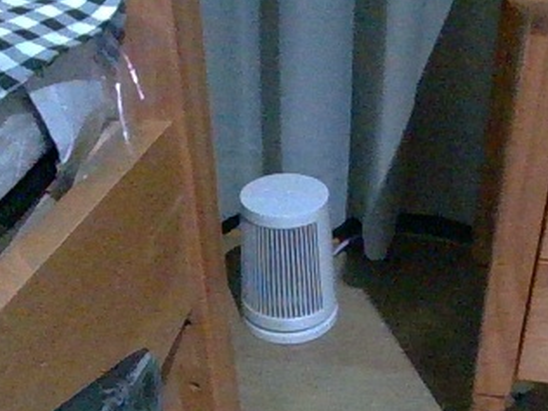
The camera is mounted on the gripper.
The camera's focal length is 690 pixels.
The depth of the spot at <189, 323> is 24 in.
From the spot at <115, 103> to the spot at <189, 323> it is 9 in.
Measured from the camera, the spot at <115, 103> is 18 in away.
The distance between the lens and the spot at <212, 359> is 25 in.
The range from the camera to the spot at <7, 163> is 15 in.
From the lens, the spot at <260, 304> is about 35 in away.
The distance from the camera to the spot at <335, 387> comes out to 32 in.
